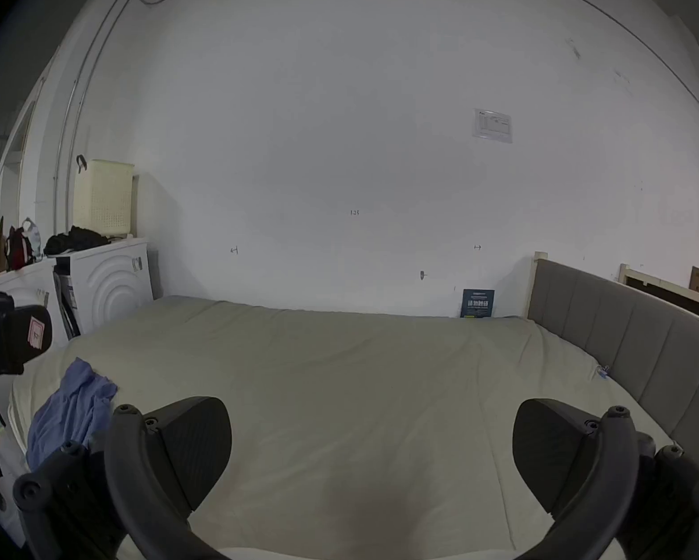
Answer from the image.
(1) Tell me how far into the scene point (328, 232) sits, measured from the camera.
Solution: 1211 mm, roughly.
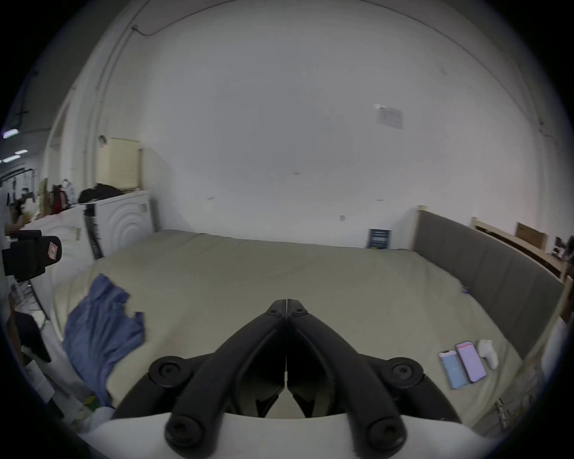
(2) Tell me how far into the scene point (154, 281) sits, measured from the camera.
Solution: 569 mm, roughly.
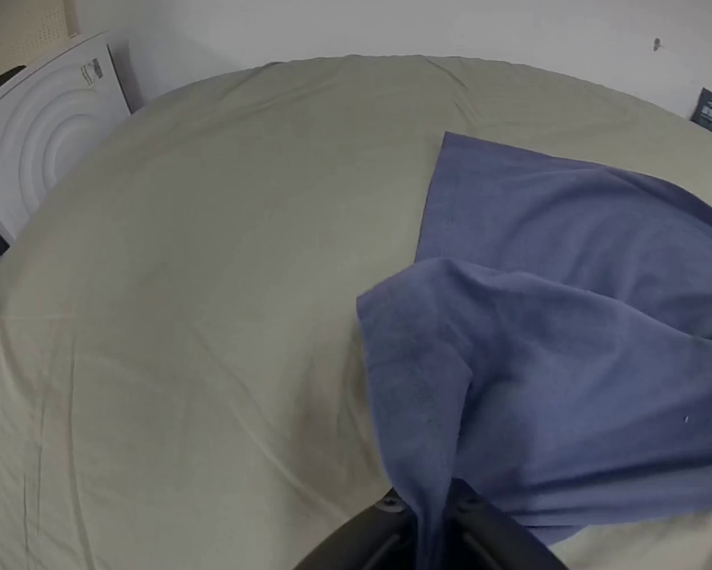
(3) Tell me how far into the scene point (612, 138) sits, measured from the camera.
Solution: 329 mm, roughly.
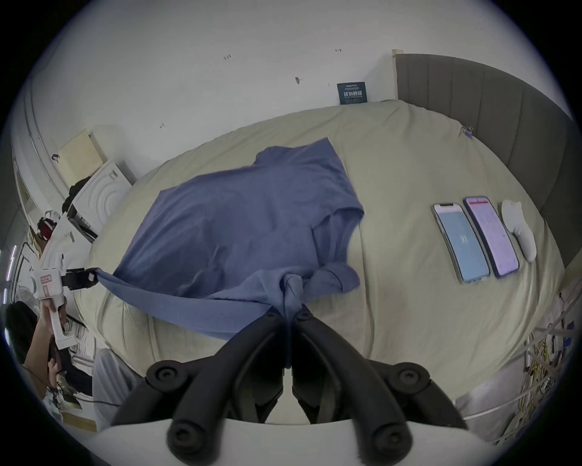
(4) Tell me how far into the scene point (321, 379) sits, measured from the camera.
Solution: 56 mm, roughly.
